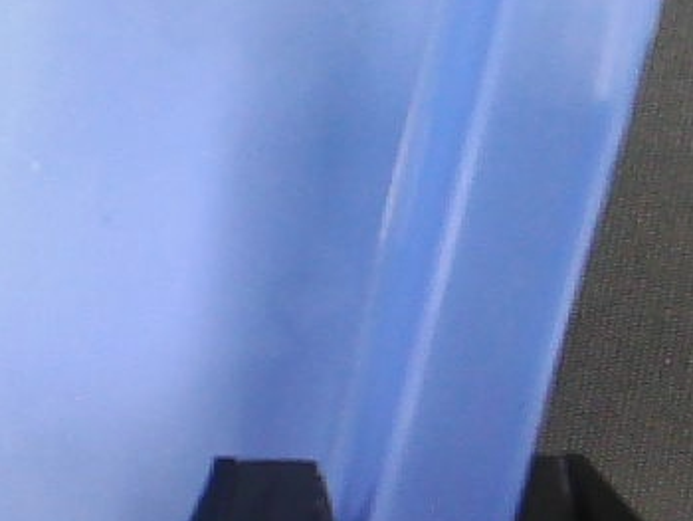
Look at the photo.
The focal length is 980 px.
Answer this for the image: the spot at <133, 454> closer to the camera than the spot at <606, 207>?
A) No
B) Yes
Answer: B
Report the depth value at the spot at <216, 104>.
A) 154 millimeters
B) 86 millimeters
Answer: A
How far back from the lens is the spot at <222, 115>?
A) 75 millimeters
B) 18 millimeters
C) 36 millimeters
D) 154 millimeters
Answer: D
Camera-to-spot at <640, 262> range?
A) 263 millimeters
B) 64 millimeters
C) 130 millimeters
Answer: A
